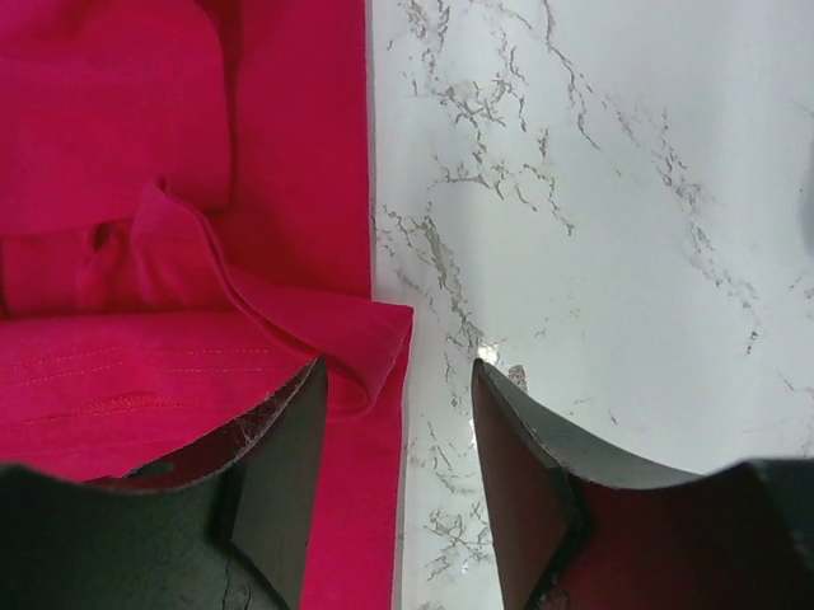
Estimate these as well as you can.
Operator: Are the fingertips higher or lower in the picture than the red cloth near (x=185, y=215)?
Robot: In the picture, the fingertips appear lower than the red cloth near (x=185, y=215).
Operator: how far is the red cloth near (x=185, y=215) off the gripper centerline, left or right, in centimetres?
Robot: 7.4 cm left or so.
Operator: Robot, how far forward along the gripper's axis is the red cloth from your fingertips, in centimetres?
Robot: 5.5 cm forward.
